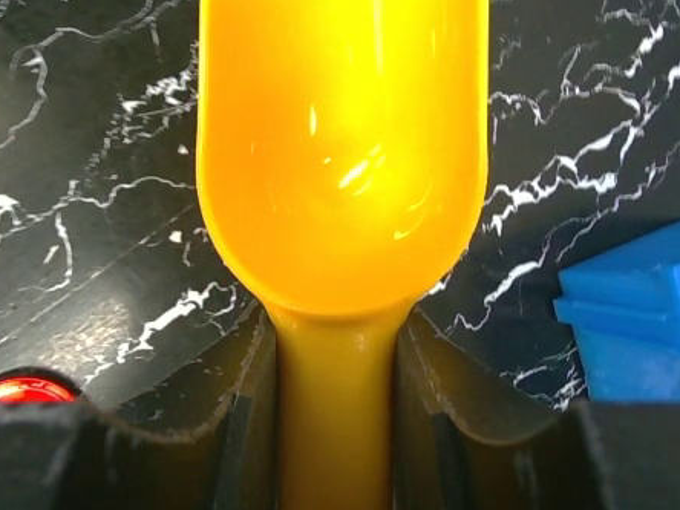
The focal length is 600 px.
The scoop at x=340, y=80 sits 12.0cm from the camera.
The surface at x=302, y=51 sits 12.0cm from the camera.
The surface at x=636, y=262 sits 37.0cm from the camera.
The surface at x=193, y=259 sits 34.0cm from the camera.
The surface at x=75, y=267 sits 32.1cm from the camera.
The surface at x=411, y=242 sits 11.7cm from the camera.
